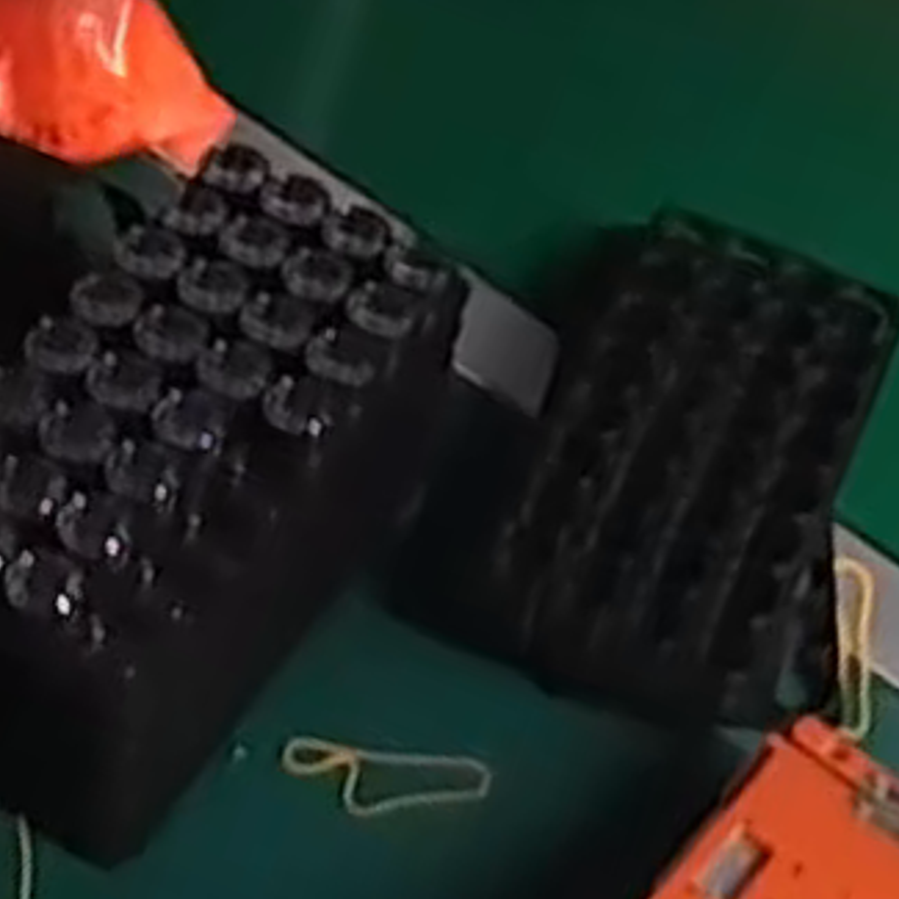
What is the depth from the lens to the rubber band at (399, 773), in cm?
62.8
